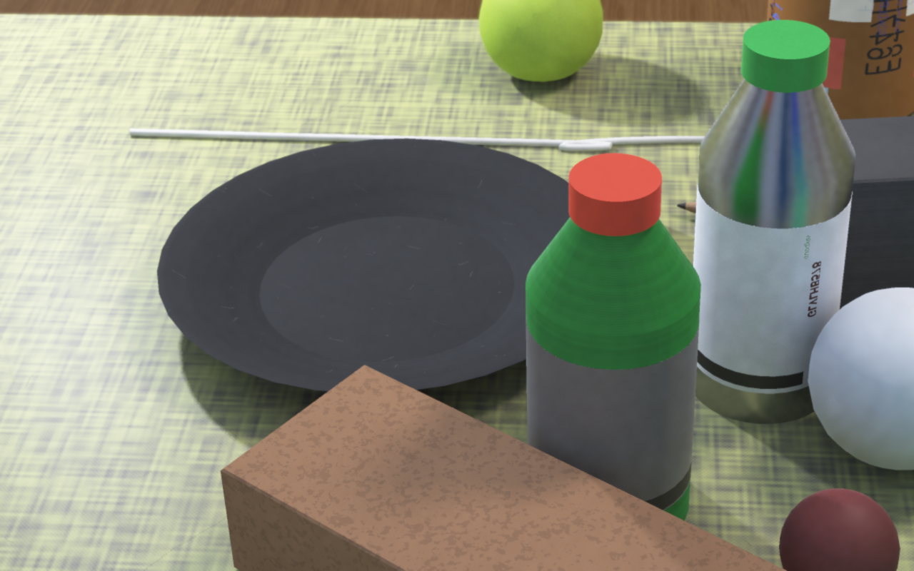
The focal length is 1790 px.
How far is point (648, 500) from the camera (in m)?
0.622
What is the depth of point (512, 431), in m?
0.692
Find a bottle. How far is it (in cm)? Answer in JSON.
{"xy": [770, 227], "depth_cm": 63.9}
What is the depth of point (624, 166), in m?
0.584
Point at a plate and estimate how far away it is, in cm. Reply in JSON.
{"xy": [365, 263], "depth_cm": 78.3}
